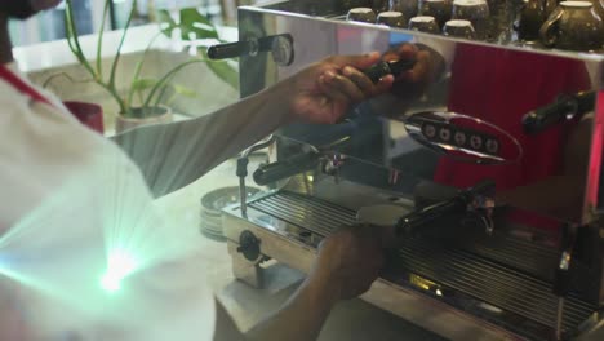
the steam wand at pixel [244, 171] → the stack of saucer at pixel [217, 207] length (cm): 25
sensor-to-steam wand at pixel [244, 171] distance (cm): 195
